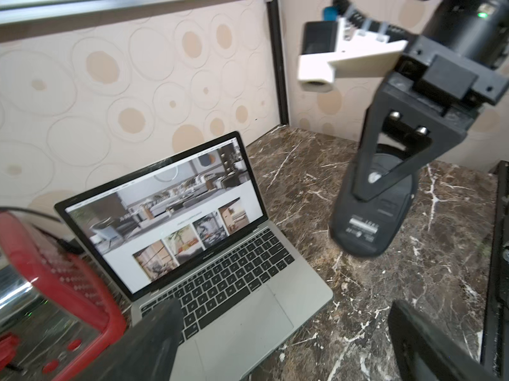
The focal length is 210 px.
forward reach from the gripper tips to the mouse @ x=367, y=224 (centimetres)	8.6
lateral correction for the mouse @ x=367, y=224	right
